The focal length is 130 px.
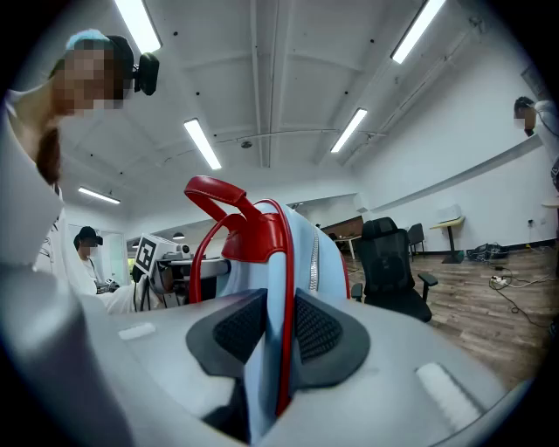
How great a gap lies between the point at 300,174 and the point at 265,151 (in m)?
1.298

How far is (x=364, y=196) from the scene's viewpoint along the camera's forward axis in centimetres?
387.3

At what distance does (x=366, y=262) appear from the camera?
44.46 inches

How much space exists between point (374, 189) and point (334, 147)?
6.369 ft

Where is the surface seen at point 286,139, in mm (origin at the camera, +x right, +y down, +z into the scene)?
(173, -2049, 2897)

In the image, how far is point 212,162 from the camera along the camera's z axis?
2.192m

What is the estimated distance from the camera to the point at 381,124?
2162 mm

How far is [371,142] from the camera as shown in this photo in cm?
281.0

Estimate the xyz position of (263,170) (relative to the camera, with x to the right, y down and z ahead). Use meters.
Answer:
(-0.493, -1.574, 3.773)

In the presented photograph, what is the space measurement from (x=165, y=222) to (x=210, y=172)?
2.070 meters

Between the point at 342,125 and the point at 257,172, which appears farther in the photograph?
the point at 257,172

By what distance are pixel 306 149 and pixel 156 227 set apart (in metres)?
5.110

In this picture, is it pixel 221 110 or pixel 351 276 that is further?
pixel 351 276

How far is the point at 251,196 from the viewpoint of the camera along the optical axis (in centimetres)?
363.3

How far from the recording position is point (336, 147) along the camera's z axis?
8.393 feet

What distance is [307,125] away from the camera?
2.539m

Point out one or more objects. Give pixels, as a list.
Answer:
- bag [271, 249]

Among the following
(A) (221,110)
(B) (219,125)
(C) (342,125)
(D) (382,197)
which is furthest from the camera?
(D) (382,197)
